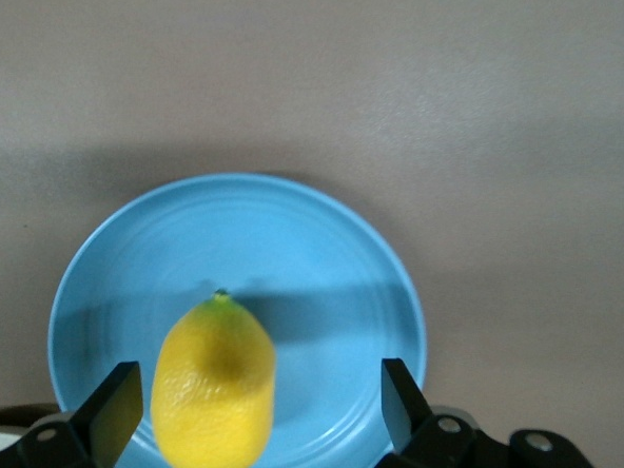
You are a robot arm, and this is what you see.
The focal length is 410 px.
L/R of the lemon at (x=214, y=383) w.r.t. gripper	left
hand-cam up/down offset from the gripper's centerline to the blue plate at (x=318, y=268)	24 millimeters up
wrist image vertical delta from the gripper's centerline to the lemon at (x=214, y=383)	12 millimeters down
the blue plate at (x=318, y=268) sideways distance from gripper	28 millimeters right
